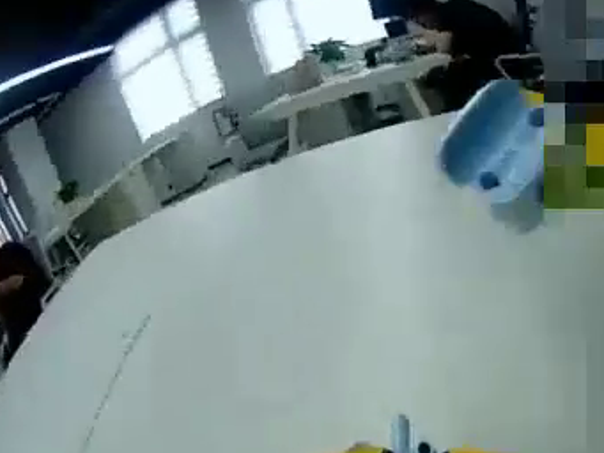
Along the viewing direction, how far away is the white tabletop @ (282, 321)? 31.7cm
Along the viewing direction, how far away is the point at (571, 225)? 25.4cm
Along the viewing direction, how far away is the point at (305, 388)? 24.2cm
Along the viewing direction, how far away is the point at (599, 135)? 10.1cm
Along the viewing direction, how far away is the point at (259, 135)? 304.6cm
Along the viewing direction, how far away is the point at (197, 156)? 501.8cm
